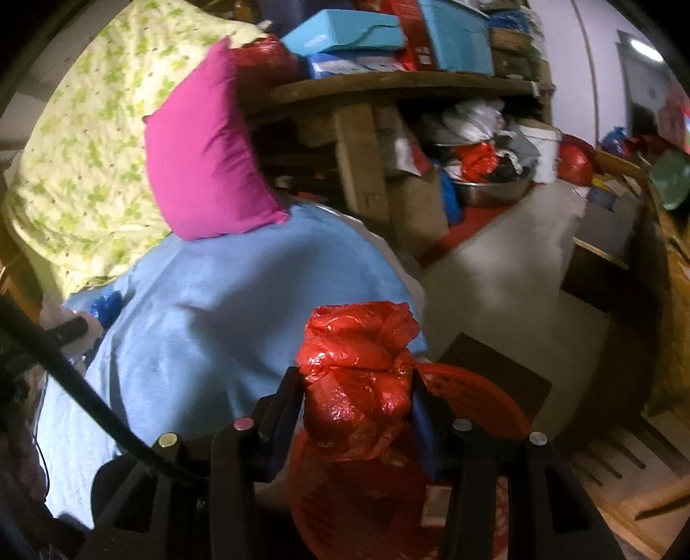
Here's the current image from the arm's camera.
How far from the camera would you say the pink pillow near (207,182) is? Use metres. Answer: About 0.368 metres.
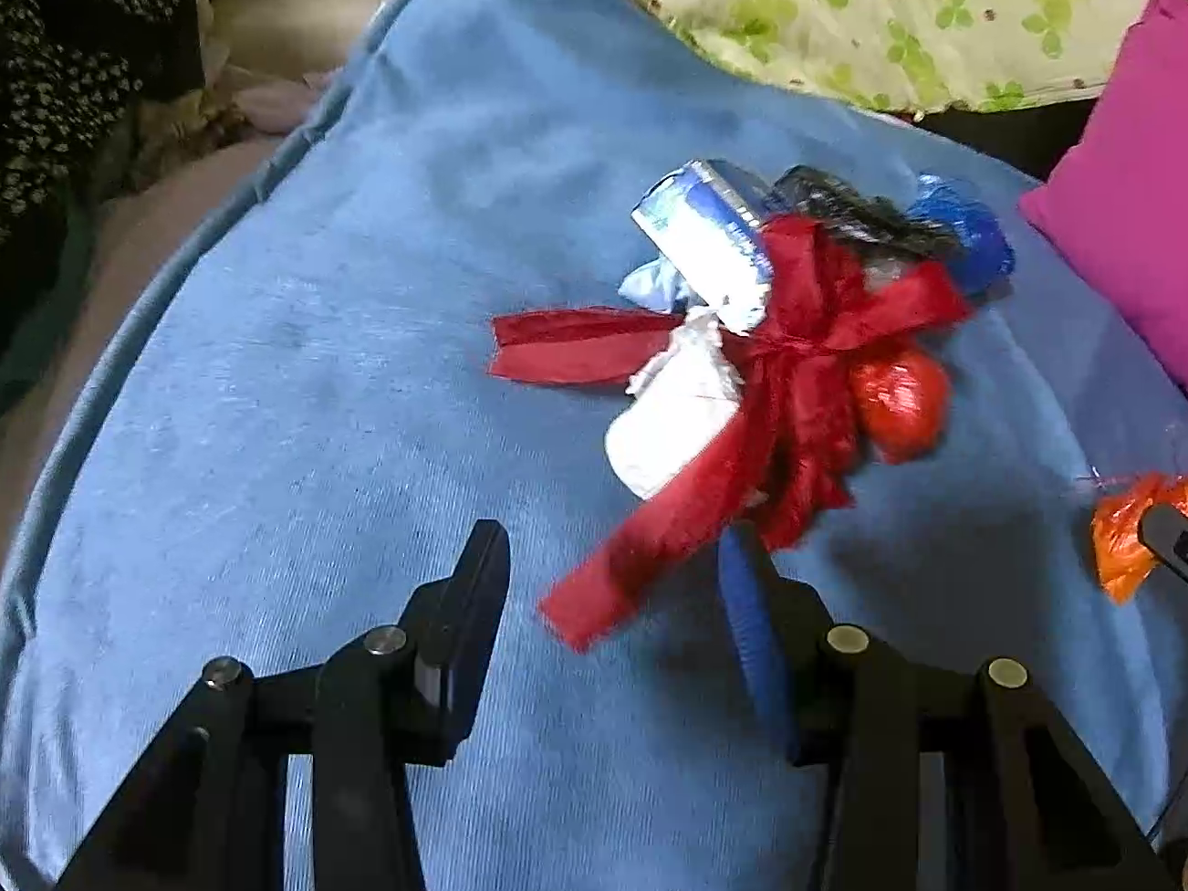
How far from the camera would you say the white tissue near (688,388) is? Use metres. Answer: About 0.181 metres.
